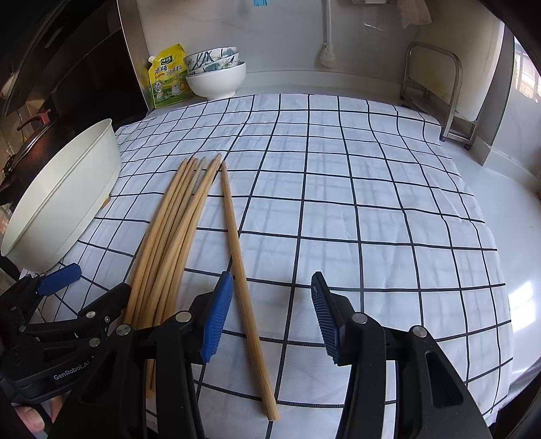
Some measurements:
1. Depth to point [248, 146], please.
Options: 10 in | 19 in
10 in
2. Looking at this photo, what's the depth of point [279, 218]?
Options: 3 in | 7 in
7 in
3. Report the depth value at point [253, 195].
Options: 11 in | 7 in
7 in
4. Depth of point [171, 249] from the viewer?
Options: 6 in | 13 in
6 in
